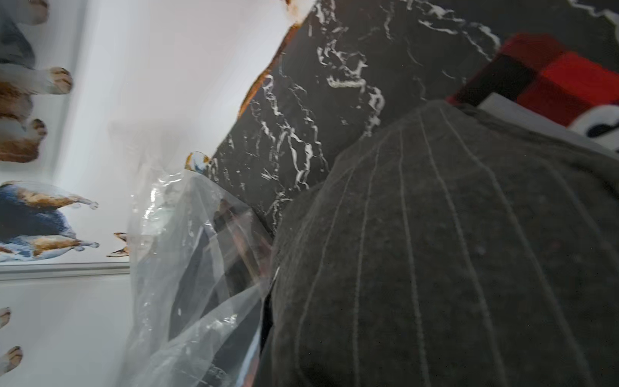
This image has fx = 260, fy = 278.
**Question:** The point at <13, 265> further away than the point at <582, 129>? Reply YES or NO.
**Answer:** YES

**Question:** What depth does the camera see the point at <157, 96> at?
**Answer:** 44.2 centimeters

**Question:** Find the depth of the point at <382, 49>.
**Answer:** 29.1 centimeters

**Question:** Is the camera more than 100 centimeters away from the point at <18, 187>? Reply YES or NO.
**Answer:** NO

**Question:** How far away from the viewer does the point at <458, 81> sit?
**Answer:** 23.3 centimeters

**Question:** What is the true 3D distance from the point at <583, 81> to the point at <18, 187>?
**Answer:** 82.8 centimeters

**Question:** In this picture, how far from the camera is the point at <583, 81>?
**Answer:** 17.3 centimeters

